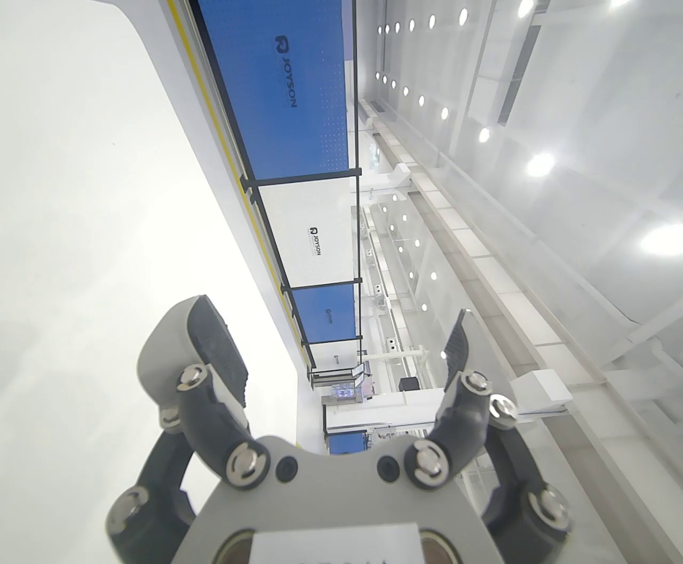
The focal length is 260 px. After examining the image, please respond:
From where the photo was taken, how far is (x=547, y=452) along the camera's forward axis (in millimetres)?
3461

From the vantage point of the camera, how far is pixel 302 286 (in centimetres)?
299.1

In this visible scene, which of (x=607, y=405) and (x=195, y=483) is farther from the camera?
(x=607, y=405)

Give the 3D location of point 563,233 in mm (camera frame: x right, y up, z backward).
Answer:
(3127, 912, -3313)

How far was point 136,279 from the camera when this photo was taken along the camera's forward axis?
25.0cm

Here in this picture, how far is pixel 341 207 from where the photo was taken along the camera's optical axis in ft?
7.494

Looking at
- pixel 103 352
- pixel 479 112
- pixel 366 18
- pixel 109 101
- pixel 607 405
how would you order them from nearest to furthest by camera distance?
1. pixel 103 352
2. pixel 109 101
3. pixel 607 405
4. pixel 479 112
5. pixel 366 18

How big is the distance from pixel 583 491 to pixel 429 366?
334.7 centimetres

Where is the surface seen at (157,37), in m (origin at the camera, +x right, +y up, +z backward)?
(-0.942, 1.355, -1.205)

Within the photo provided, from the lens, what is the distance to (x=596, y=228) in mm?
2884

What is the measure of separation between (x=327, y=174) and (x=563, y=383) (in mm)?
3946

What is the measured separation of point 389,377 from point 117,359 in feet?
20.686

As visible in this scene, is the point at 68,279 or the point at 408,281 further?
the point at 408,281

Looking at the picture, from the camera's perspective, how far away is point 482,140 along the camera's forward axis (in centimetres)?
439.7

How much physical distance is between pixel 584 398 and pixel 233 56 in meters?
5.138

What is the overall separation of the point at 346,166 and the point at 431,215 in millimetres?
4932

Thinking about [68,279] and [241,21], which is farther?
[241,21]

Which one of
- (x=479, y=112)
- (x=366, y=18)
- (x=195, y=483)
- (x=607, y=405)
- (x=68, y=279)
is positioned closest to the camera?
(x=68, y=279)

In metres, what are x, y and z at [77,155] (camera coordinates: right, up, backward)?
(-0.221, 0.121, -0.198)

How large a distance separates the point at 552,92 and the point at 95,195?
490.1 cm

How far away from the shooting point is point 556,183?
3.263 metres

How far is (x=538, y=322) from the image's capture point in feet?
12.719

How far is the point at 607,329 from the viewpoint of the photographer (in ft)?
9.802
